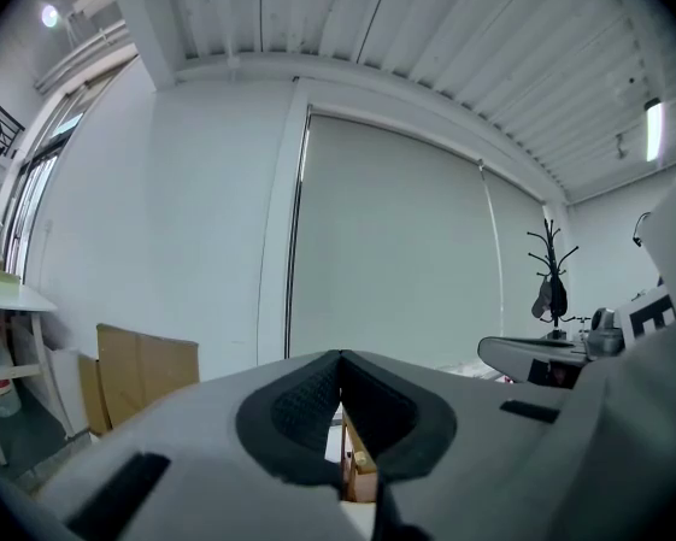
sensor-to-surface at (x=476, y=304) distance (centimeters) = 116
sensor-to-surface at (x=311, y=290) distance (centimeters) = 94
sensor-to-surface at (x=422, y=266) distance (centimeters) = 109
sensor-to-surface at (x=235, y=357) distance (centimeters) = 66
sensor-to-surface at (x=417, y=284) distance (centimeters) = 107
